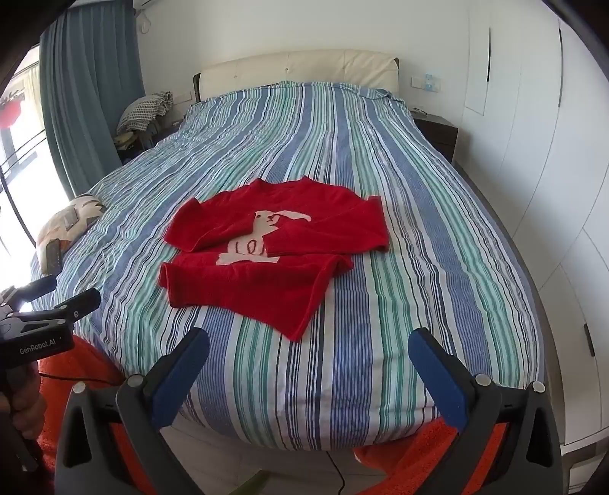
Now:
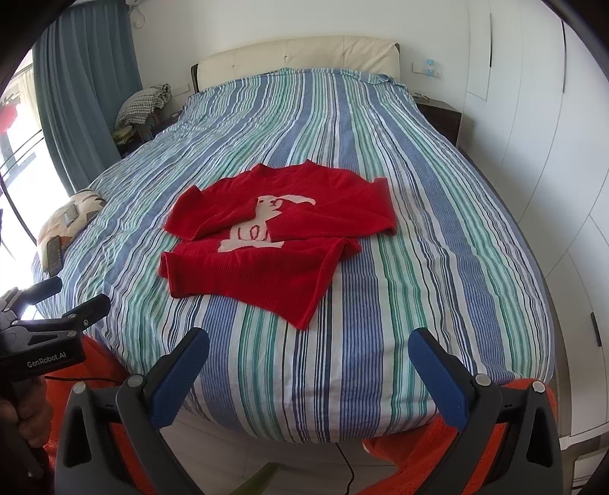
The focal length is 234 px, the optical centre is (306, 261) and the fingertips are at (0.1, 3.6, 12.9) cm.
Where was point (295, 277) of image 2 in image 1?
[290, 291]
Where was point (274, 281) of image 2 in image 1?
[270, 295]
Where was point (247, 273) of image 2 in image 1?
[244, 286]
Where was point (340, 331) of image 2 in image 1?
[331, 343]
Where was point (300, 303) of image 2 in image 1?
[294, 316]
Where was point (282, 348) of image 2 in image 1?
[276, 358]
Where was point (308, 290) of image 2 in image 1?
[302, 304]
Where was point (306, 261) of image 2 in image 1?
[300, 276]
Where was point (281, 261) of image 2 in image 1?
[276, 275]
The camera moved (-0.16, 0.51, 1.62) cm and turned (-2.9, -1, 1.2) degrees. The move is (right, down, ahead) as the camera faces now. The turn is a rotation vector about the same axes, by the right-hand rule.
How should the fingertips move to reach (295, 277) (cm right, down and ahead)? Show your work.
Match in image 1: (290, 291)
Lens distortion: small
Corrected for the turn = (290, 291) rotated by (2.9, 1, -1.2) degrees = (295, 279)
Shift in y = 279 − 277 = 2 px, too small to triangulate
Depth by eye ≈ 33.2 cm
Right of the camera = (x − centre x) × depth / focal length = (295 − 306) × 33.2 / 234 = -1.6 cm
Down from the camera = (y − centre y) × depth / focal length = (277 − 261) × 33.2 / 234 = 2.3 cm
From the fingertips = (right, down, depth) − fingertips = (-1.6, 2.3, 33.2) − (0.1, 3.6, 12.9) = (-1.7, -1.3, 20.3) cm
If I closed now, would that point be between the fingertips? no
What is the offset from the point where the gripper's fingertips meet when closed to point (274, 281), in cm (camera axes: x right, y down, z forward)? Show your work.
Match in image 1: (270, 295)
Lens distortion: small
Corrected for the turn = (270, 295) rotated by (2.9, 1, -1.2) degrees = (275, 284)
Shift in y = 284 − 281 = 3 px, too small to triangulate
Depth by eye ≈ 33.1 cm
Right of the camera ≈ -4.6 cm
Down from the camera ≈ 3.0 cm
From the fingertips = (right, down, depth) − fingertips = (-4.6, 3.0, 33.1) − (0.1, 3.6, 12.9) = (-4.7, -0.6, 20.2) cm
If I closed now, would that point be between the fingertips? no
